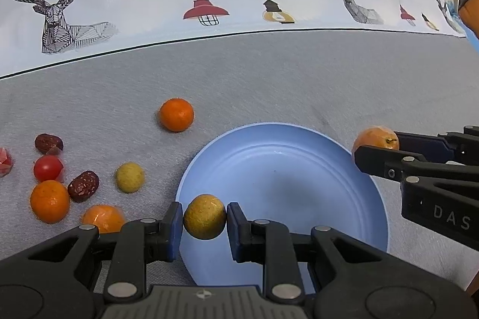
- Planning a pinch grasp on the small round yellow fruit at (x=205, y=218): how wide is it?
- 2.2 cm
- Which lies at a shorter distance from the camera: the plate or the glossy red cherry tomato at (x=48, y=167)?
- the glossy red cherry tomato
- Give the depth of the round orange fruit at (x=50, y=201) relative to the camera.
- 20.8 cm
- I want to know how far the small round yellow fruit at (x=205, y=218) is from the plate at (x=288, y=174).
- 15.7 cm
